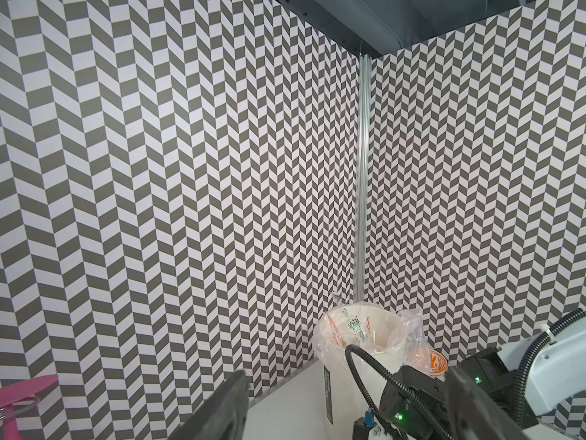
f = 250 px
Find the real distance, not the image one, between the spot at (322, 75) and the spot at (52, 332).
[a] 76.4 centimeters
[b] 39.8 centimeters
=> a
Which sits closer to the camera, the spot at (52, 332) or the spot at (497, 138), in this frame?
[a] the spot at (497, 138)
[b] the spot at (52, 332)
=> b
Tell me the distance between the camera and the spot at (322, 75).
[a] 39.8 centimeters
[b] 72.1 centimeters
[c] 21.9 centimeters
[d] 130.7 centimeters
=> b
distance camera the spot at (291, 96)
[a] 35.5 centimeters
[b] 10.2 centimeters
[c] 19.0 centimeters
[d] 66.4 centimeters
=> d
Camera-to-spot at (284, 341) range?
[a] 46.9 centimeters
[b] 72.9 centimeters
=> b
Tell me the distance between the camera and the spot at (515, 293).
[a] 53.8 centimeters
[b] 102.7 centimeters
=> a
Could you check if the spot at (136, 125) is closer to the camera than 100 centimeters?
[a] Yes
[b] No
=> a
